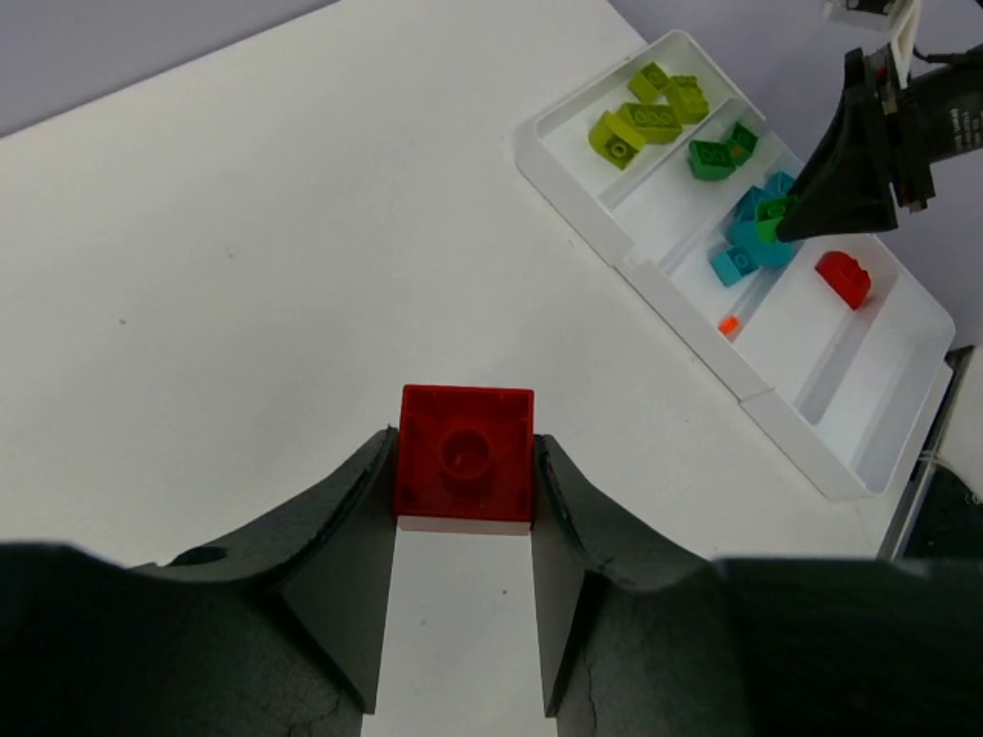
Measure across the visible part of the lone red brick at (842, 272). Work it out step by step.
Actual size ≈ 6.4 cm
Endpoints: (823, 254), (867, 297)
Size in the image = sqrt((867 - 823)^2 + (297 - 254)^2) = 62 px
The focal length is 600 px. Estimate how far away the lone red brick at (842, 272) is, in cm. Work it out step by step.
Depth = focal length * actual size / size in the image = 600 * 6.4 / 62 = 61.9 cm
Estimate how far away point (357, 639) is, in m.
0.097
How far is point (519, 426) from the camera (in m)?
0.144
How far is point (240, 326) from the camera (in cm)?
40.2
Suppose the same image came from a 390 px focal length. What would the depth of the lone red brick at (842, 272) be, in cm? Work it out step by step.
Depth = focal length * actual size / size in the image = 390 * 6.4 / 62 = 40.3 cm
